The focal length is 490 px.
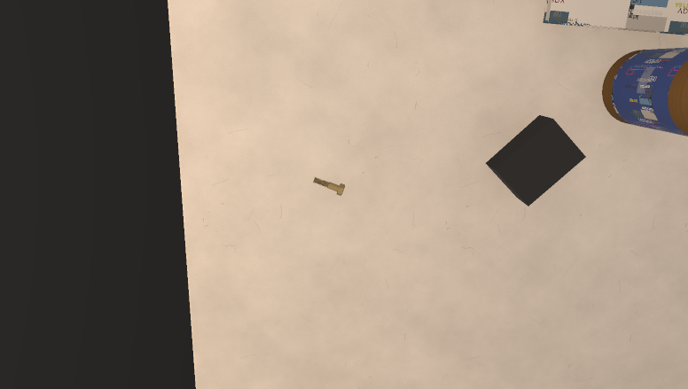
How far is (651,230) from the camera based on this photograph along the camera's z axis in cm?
44.8

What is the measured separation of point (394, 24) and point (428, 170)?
127 millimetres

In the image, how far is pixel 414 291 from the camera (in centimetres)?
46.4

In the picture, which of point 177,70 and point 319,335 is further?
point 319,335

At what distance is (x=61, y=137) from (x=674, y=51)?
51.1cm

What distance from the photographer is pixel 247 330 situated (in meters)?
0.474

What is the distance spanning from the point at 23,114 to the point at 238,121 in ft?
0.562

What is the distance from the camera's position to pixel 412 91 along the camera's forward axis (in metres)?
0.417

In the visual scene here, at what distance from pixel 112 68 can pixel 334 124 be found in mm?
295

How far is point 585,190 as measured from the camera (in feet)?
1.439

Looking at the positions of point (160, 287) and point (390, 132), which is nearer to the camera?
point (390, 132)

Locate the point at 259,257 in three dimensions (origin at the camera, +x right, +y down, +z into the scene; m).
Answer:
(-0.078, 0.058, 0.455)

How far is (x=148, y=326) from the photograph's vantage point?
670 millimetres

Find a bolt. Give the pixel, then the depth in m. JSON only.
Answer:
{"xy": [331, 185], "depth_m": 0.430}

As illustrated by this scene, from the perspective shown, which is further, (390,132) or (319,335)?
(319,335)

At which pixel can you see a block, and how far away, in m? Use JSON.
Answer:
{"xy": [535, 159], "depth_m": 0.402}

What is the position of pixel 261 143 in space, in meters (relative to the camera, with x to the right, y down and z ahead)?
(-0.071, -0.044, 0.428)

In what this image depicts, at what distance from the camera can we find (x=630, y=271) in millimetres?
459

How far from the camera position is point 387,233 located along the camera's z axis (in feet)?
1.473

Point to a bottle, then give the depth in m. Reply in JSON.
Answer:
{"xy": [670, 90], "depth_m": 0.328}
